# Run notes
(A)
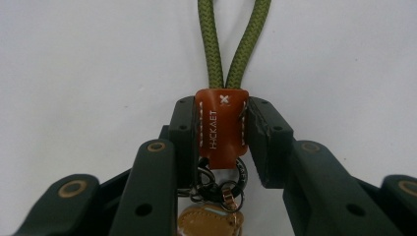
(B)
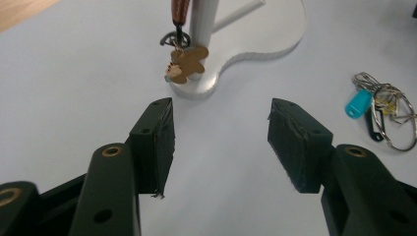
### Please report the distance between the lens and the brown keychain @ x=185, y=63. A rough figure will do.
From the lens, the brown keychain @ x=185, y=63 is about 8 inches away.

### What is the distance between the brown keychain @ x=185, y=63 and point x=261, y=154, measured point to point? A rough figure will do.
The brown keychain @ x=185, y=63 and point x=261, y=154 sit about 5 inches from each other.

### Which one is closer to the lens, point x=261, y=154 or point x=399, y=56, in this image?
Weighing point x=261, y=154 against point x=399, y=56 for camera distance, the nearer is point x=261, y=154.

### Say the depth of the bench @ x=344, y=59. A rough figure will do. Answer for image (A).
Judging by eye, the bench @ x=344, y=59 is 4 inches from the camera.

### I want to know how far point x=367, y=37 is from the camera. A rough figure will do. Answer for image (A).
In camera coordinates, point x=367, y=37 has a depth of 4 inches.

